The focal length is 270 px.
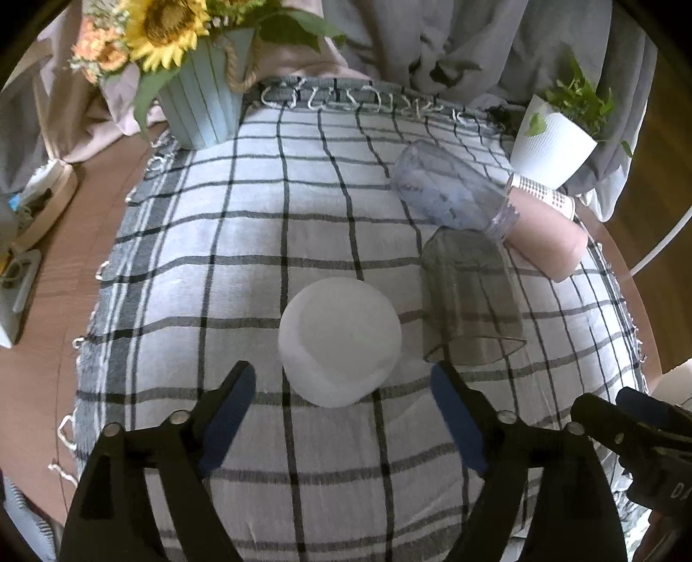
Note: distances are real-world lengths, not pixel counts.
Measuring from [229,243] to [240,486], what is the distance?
19.0 centimetres

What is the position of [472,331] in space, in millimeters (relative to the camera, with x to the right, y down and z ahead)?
(76, 23, 142)

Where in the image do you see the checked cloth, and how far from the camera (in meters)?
(241, 242), 0.214 meters

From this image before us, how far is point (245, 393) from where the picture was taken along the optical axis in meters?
0.098

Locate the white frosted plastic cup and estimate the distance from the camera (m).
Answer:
[339,342], 0.119 m

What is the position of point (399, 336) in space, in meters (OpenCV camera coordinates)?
(0.027, 0.021, 0.126)

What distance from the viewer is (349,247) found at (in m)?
0.227

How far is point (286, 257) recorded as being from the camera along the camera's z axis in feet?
0.701

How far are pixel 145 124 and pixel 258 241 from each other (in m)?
0.178

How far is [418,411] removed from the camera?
16.7 cm

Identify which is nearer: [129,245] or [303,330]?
[303,330]

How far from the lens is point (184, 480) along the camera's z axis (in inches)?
1.75

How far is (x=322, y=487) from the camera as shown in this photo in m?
0.135

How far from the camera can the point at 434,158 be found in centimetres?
21.2

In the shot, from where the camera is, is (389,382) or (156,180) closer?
(389,382)

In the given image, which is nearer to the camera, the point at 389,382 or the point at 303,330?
the point at 303,330

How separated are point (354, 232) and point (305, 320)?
0.135m

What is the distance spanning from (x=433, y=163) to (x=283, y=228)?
14.9 cm

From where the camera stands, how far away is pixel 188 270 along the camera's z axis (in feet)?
0.636
